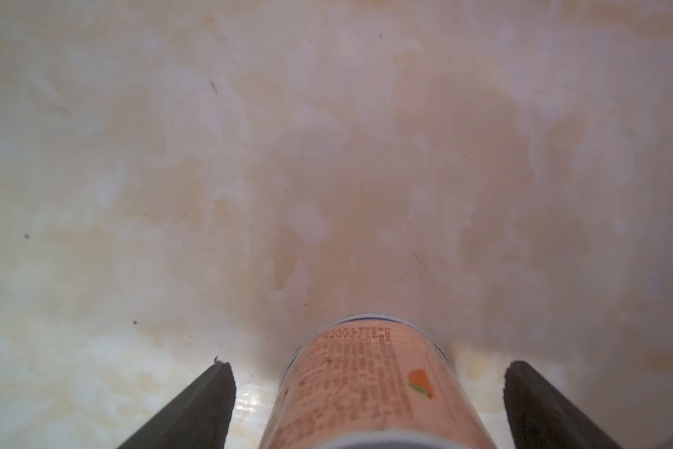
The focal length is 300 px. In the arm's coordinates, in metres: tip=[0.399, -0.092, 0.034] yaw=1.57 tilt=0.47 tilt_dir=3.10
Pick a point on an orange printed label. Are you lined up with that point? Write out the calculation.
Orange printed label: pixel (378, 402)
Where the gripper would land: (363, 385)
Error right in the picture ≈ 0.003 m
Error up in the picture ≈ 0.008 m, ignoring height (the point only appears below the landing spot because of the viewpoint)
Picture right, in the arm's axes = (cos(yaw), sin(yaw)) = (cos(1.57), sin(1.57)) = (0.001, 1.000)
Picture up, in the arm's axes = (-sin(yaw), cos(yaw)) = (-1.000, 0.001)
Move = error right * picture right + error up * picture up = 0.003 * (0.001, 1.000) + 0.008 * (-1.000, 0.001) = (-0.008, 0.003) m
Goal = tip + move = (0.399, -0.092) + (-0.008, 0.003) = (0.391, -0.089) m
Distance to move = sqrt((-0.008)^2 + 0.003^2) = 0.009 m
Lined up (within 0.02 m)? 0.009 < 0.02, so yes
